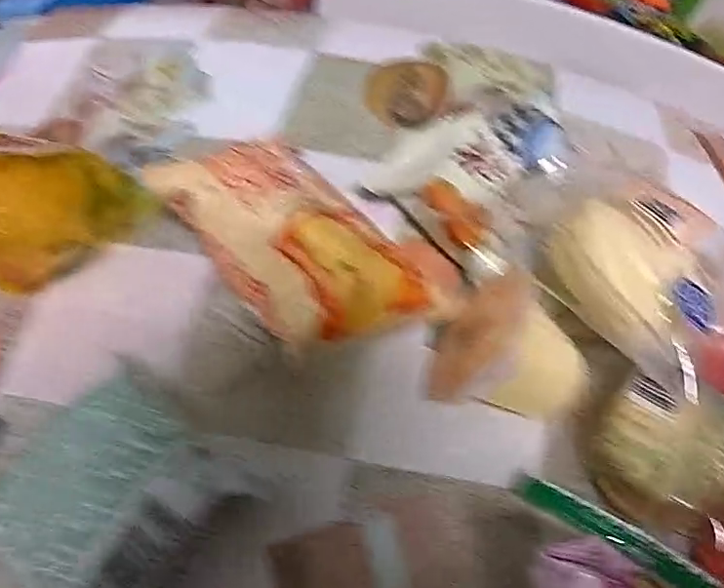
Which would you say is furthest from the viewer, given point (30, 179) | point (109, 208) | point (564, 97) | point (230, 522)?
point (564, 97)

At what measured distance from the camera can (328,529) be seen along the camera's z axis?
160mm

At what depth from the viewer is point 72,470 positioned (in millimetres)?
137

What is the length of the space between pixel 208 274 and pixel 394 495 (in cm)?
10.3

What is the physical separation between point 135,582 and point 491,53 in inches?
11.87

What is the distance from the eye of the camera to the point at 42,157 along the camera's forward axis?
0.188 meters

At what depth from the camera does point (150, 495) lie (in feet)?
0.440

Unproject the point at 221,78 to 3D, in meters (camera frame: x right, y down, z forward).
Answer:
(-0.071, -0.108, 0.279)

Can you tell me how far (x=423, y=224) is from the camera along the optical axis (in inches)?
8.91

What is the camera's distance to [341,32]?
303 millimetres

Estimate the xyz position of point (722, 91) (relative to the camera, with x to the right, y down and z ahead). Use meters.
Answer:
(0.218, -0.146, 0.324)

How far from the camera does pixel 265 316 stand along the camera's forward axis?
19.0 centimetres

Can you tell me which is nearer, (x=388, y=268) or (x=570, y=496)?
(x=570, y=496)

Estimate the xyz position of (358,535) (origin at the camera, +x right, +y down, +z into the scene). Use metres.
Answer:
(-0.002, 0.067, 0.160)

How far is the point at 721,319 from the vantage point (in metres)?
0.166

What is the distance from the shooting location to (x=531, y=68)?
309 millimetres

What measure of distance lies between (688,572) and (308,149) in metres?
0.218

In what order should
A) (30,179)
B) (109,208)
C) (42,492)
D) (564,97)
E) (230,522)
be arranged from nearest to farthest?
1. (42,492)
2. (230,522)
3. (30,179)
4. (109,208)
5. (564,97)

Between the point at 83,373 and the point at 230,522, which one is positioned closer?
the point at 230,522

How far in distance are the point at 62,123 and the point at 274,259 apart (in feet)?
0.542

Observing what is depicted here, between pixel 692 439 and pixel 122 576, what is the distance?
6.59 inches

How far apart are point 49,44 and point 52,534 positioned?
0.286 metres

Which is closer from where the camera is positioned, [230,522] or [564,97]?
[230,522]
